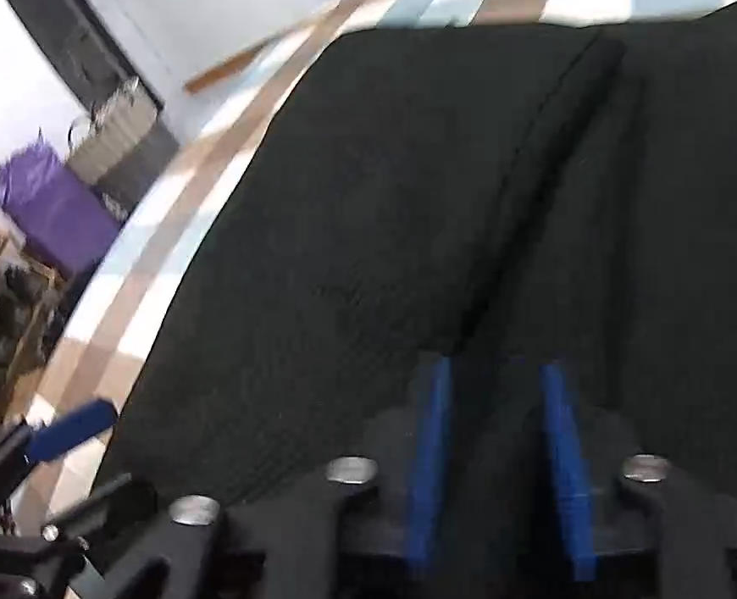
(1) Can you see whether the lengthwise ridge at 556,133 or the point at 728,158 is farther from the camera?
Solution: the lengthwise ridge at 556,133
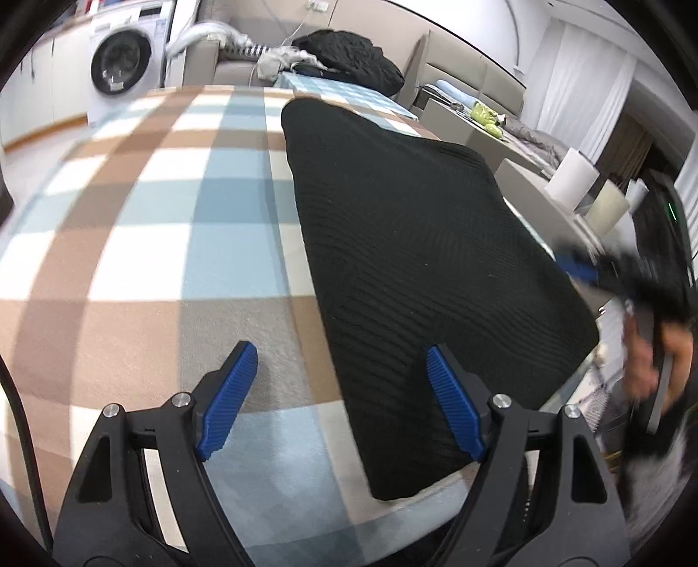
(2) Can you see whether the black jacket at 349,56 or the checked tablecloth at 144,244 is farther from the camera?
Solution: the black jacket
